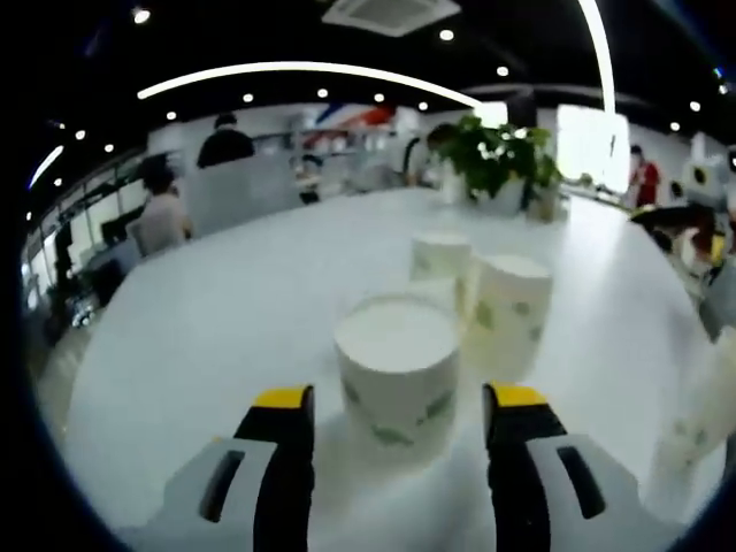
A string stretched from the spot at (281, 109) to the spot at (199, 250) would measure 485.1 cm.
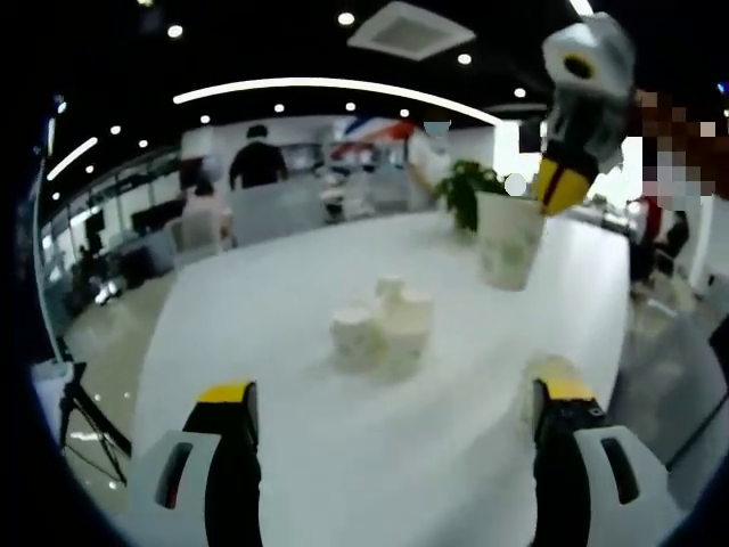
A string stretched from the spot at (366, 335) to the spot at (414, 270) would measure 36.4 cm.
